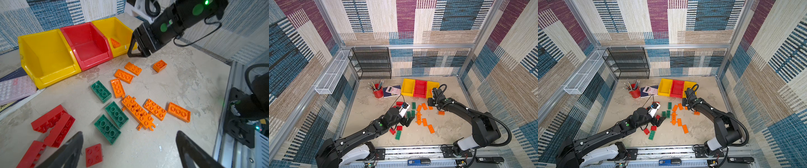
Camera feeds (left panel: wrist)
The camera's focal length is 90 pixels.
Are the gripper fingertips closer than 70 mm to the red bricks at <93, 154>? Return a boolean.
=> false
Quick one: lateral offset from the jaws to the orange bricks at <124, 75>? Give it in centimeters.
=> left: 1.6 cm
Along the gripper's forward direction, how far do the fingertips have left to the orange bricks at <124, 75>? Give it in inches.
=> 10.1 in
